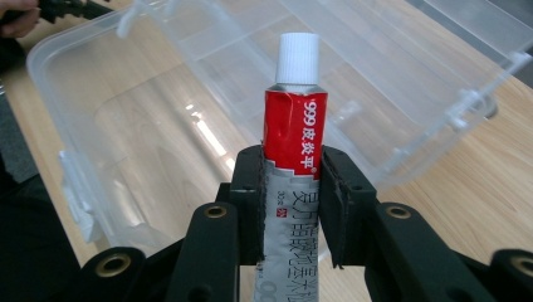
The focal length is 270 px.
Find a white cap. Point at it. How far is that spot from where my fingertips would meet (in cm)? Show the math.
Where the fingertips would meet: pixel (287, 166), depth ≈ 11.2 cm
White cap: pixel (297, 72), depth ≈ 9.2 cm
Forward = object depth - fingertip depth = 9.2 - 11.2 = -2.0 cm
Right of the fingertips ≈ 0.2 cm
Down from the fingertips ≈ -3.3 cm
Straight-line distance = √(forward² + right² + down²) = √((-2.0)² + 0.2² + (-3.3)²) = 3.9 cm
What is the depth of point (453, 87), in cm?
39.6
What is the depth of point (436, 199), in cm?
32.0
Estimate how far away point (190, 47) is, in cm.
41.4
